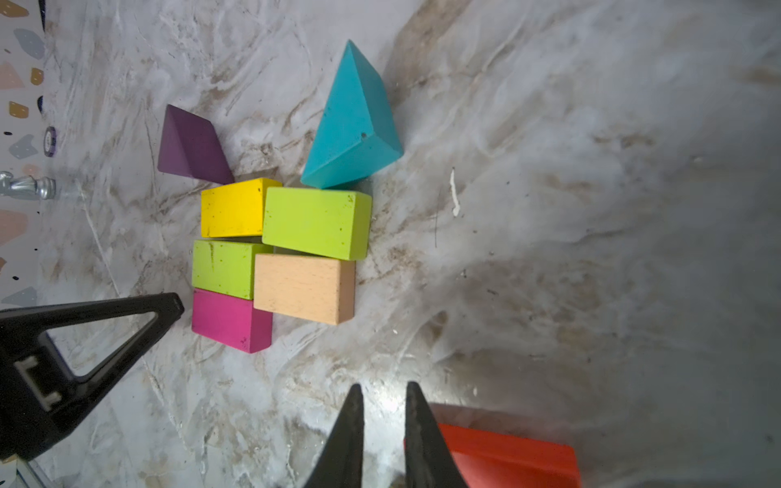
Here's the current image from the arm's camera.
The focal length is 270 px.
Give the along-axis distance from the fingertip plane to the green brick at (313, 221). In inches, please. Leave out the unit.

2.4

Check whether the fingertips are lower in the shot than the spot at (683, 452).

no

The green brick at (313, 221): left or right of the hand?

left

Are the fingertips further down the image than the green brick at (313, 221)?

yes

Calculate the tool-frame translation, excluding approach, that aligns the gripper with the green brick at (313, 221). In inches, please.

1.4 left; 1.5 up

